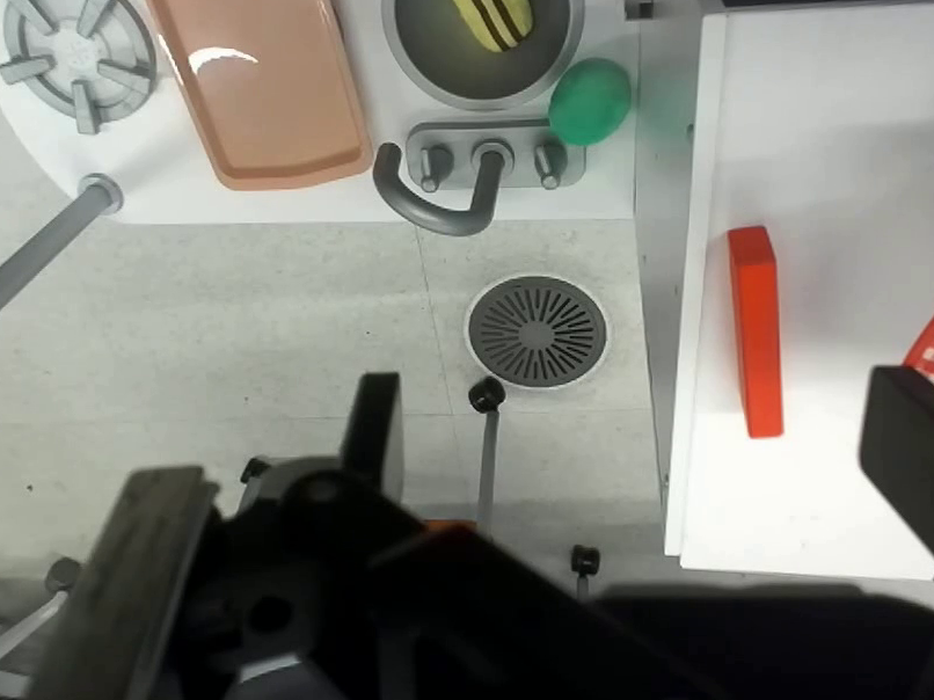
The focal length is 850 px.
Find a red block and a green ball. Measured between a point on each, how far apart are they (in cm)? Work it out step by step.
Red block: at (757, 334), depth ~ 34.4 cm
Green ball: at (591, 100), depth ~ 66.2 cm
Gap across the image ~ 17.6 cm
Depth gap = 66.2 - 34.4 = 31.8 cm
Total distance = sqrt(gap across the image**2 + depth gap**2) = sqrt(17.6**2 + 31.8**2) = 36.3 cm
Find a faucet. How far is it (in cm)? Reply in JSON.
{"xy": [451, 220], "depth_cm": 61.5}
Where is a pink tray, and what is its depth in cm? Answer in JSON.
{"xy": [265, 46], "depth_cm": 70.7}
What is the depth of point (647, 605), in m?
0.09
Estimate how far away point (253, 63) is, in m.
0.72
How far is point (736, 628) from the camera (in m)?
0.09
